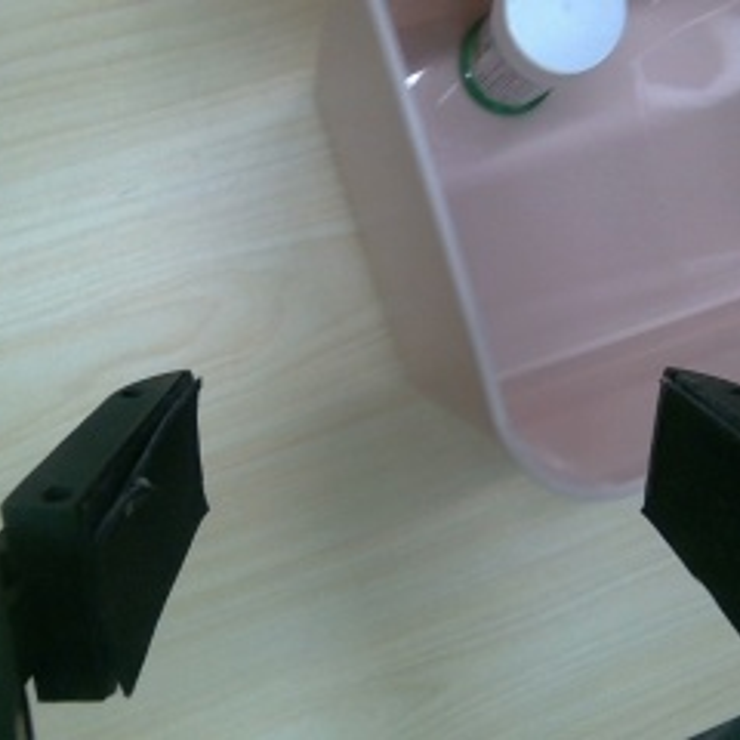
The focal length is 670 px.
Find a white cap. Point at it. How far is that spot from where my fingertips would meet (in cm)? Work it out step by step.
Where the fingertips would meet: pixel (418, 414), depth ≈ 11.4 cm
White cap: pixel (553, 35), depth ≈ 20.5 cm
Forward = object depth - fingertip depth = 20.5 - 11.4 = 9.1 cm
Right of the fingertips ≈ 5.0 cm
Down from the fingertips ≈ -11.1 cm
Total distance = √(forward² + right² + down²) = √(9.1² + 5.0² + (-11.1)²) = 15.2 cm
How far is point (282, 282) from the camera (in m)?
0.257
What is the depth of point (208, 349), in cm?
25.5
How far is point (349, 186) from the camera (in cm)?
24.5
